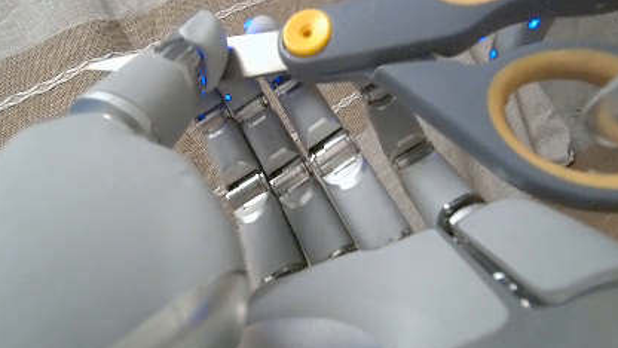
Along the viewing direction, how far away is pixel (326,180)? Use centimeters. A rough figure will do. Tell me briefly. -> Depth: 11 centimeters.
how far away is pixel (384,12) from the camera in this shot
Use centimeters. A rough figure will do. Tell me briefly. -> 9 centimeters.
Given pixel (568,33) and pixel (66,61), return the one farther from the camera. Answer in a sentence. -> It would be pixel (568,33).
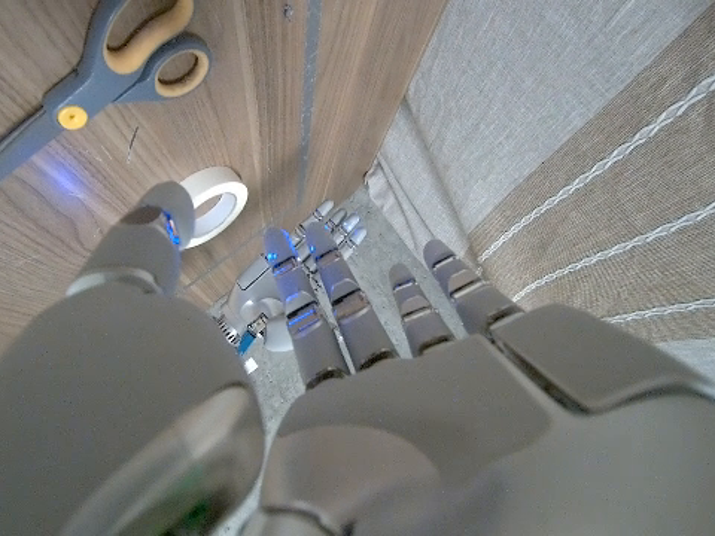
Along the viewing direction, how far away is the scissors at (85,87)? Use centimeters. A rough figure will do. Tell me briefly. -> Depth: 20 centimeters.
how far away is pixel (536,27) from the camera in this shot
Use centimeters. A rough figure will do. Tell me briefly. -> 43 centimeters.
Given pixel (644,160) and pixel (444,213), return the one farther from the camera. Answer in a sentence. -> It would be pixel (444,213).
